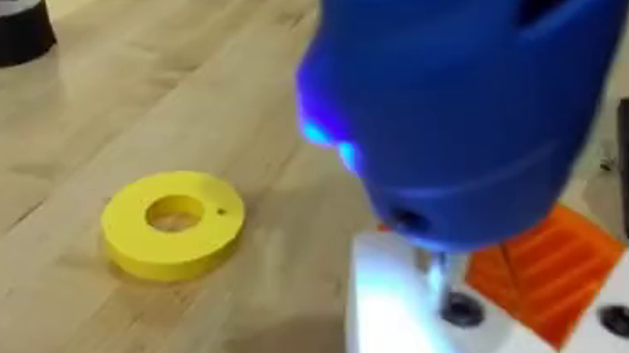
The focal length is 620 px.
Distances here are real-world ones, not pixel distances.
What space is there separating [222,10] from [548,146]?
641 mm

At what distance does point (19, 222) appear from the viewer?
0.41 m

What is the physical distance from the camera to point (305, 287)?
1.225ft

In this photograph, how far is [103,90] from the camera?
21.38 inches

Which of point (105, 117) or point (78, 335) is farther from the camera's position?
point (105, 117)

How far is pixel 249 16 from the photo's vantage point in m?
0.69

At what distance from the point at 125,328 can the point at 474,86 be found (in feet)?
1.00

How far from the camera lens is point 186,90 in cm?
55.1

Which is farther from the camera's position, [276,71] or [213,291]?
[276,71]

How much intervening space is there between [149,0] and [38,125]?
0.879ft

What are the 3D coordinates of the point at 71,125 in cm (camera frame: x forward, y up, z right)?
(49.5, 4.1, -19.4)

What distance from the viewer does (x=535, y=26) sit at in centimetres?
7.9

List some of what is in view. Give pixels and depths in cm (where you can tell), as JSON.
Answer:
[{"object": "black tape roll", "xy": [2, 21], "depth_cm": 54.5}, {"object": "white holder", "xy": [601, 352]}]

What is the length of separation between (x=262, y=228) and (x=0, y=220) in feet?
0.56

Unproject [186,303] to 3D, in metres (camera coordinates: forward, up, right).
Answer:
(0.359, -0.073, -0.073)

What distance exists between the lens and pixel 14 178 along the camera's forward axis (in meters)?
0.44

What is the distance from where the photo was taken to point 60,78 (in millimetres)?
555

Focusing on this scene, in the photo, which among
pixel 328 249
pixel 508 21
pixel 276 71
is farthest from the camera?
pixel 276 71
